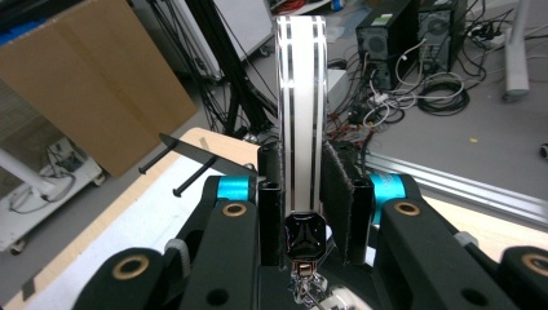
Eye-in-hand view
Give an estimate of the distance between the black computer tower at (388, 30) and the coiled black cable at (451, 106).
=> 0.445 meters
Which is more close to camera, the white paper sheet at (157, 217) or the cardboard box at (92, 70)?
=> the white paper sheet
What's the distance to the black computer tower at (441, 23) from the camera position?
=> 1.257 meters
